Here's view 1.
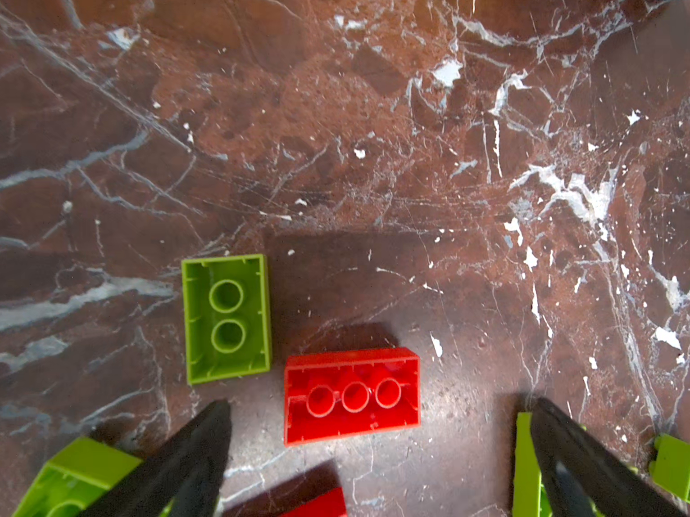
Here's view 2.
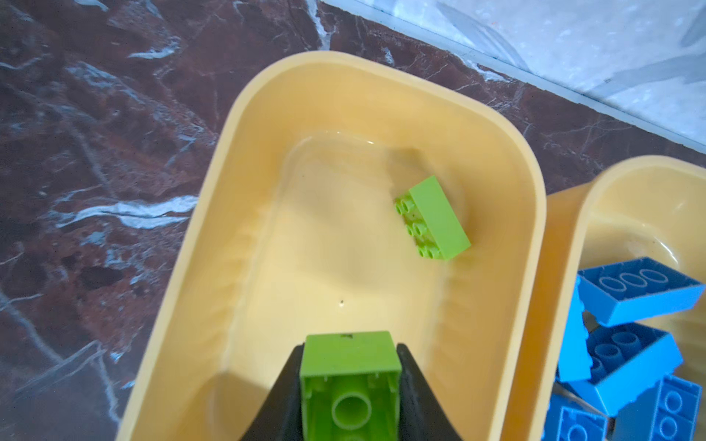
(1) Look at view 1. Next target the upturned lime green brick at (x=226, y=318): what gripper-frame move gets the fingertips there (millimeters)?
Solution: 66 mm to the left, 1 mm up and 46 mm forward in the hand's frame.
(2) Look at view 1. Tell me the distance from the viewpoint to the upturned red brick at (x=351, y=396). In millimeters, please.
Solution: Maybe 148 mm.
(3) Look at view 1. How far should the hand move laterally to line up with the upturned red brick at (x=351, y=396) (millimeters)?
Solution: Maybe 13 mm to the left.
